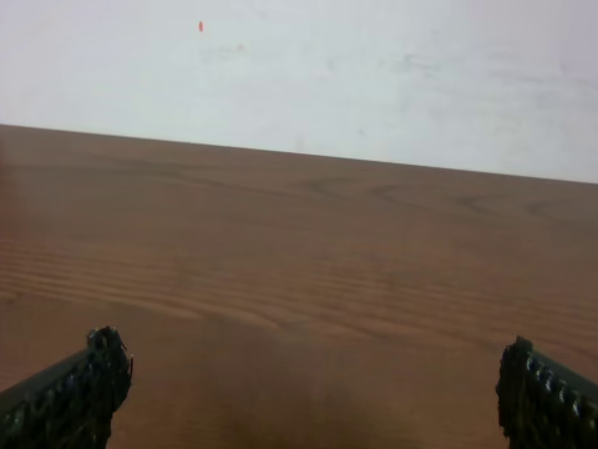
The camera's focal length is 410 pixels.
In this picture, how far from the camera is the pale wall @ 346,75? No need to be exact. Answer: About 55 cm
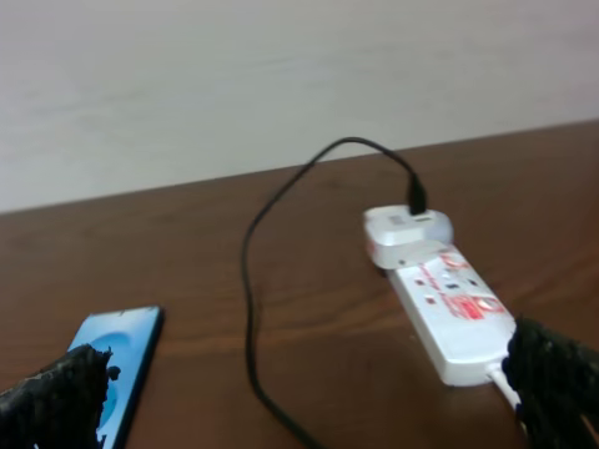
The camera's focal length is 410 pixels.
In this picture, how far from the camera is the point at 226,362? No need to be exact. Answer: About 31 cm
